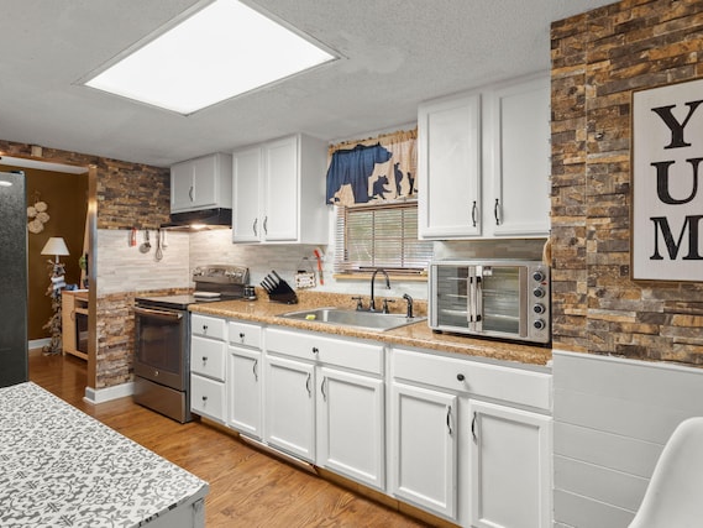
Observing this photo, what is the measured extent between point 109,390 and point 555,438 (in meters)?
3.79

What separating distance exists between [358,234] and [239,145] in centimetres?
122

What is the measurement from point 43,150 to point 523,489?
410 cm

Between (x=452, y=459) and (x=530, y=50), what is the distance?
73.3 inches

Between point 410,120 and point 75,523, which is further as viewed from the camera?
point 410,120

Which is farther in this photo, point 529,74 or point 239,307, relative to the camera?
point 239,307

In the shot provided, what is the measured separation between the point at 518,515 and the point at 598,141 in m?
1.55

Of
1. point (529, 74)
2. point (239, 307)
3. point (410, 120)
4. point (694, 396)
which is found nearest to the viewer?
point (694, 396)

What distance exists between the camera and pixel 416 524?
7.09 feet

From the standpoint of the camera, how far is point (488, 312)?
2066 mm

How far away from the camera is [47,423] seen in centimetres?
110

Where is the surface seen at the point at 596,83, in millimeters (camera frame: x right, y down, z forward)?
(881, -649, 1537)

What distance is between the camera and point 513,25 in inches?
65.2

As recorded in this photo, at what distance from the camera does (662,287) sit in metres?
1.42

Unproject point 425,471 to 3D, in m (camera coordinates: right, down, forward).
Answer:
(0.36, 1.01, 2.09)

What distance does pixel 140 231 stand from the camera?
418cm

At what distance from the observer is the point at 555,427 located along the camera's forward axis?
164 centimetres

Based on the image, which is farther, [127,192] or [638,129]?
[127,192]

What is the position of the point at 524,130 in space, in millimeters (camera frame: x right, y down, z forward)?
(839, -646, 2073)

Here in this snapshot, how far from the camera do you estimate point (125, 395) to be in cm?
406

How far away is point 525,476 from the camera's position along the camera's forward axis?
1.81 meters

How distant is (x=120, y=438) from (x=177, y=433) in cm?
250

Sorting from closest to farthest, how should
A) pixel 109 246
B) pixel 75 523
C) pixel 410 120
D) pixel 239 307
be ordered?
pixel 75 523 < pixel 410 120 < pixel 239 307 < pixel 109 246
